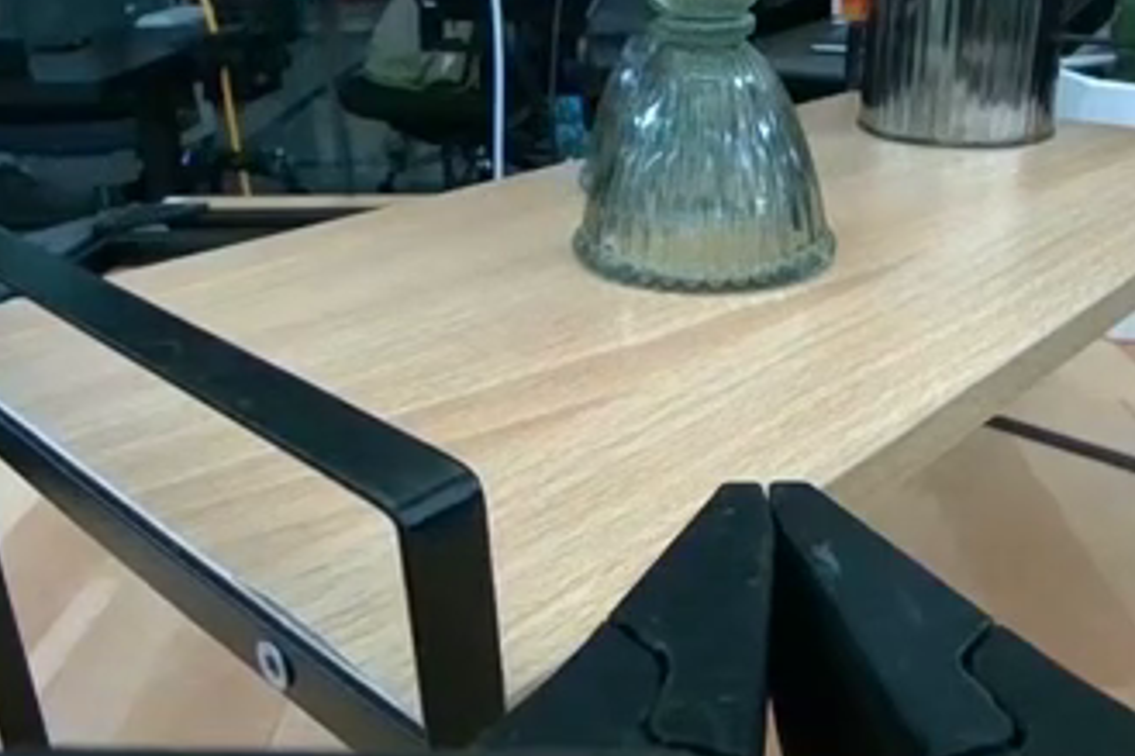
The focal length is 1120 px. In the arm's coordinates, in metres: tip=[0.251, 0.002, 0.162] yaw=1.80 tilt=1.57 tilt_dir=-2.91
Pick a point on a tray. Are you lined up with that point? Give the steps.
Tray: pixel (574, 395)
Where the gripper would land if it went straight down: below the image
Error right in the image ~ -0.025 m
Error up in the image ~ 0.094 m
Image right, in the arm's axes = (cos(yaw), sin(yaw)) = (cos(1.80), sin(1.80)) = (-0.227, 0.974)
Image up, in the arm's axes = (-sin(yaw), cos(yaw)) = (-0.974, -0.227)
Move = error right * image right + error up * image up = -0.025 * (-0.227, 0.974) + 0.094 * (-0.974, -0.227) = (-0.086, -0.046) m
Goal = tip + move = (0.251, 0.002) + (-0.086, -0.046) = (0.165, -0.044) m
Distance to move = sqrt((-0.086)**2 + (-0.046)**2) = 0.098 m
Lined up (within 0.02 m)? 0.098 >= 0.02, so no
